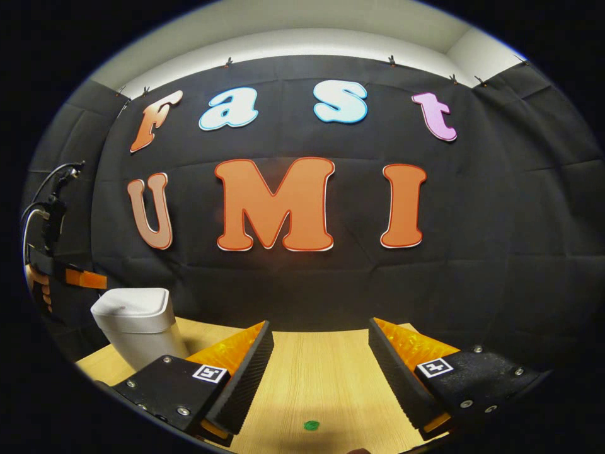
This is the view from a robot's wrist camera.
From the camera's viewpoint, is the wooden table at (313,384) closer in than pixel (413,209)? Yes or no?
Yes.

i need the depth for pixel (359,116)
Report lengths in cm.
Approx. 58.3 cm.

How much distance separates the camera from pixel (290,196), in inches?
Approx. 22.7 in.

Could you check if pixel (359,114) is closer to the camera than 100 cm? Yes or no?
Yes.

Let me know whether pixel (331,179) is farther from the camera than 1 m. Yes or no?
No.

